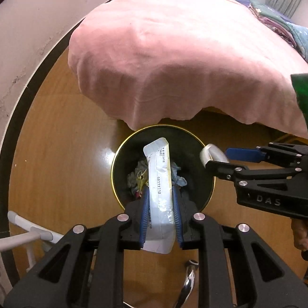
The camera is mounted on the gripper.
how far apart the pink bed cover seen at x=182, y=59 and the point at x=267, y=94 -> Looks like 23.9 centimeters.
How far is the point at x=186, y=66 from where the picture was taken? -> About 21.4 centimeters.
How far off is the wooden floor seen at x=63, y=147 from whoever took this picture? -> The depth is 54.0 centimeters.
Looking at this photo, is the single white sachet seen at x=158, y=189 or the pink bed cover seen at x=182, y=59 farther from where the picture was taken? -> The pink bed cover is farther.
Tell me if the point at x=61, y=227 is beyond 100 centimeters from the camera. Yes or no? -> No.
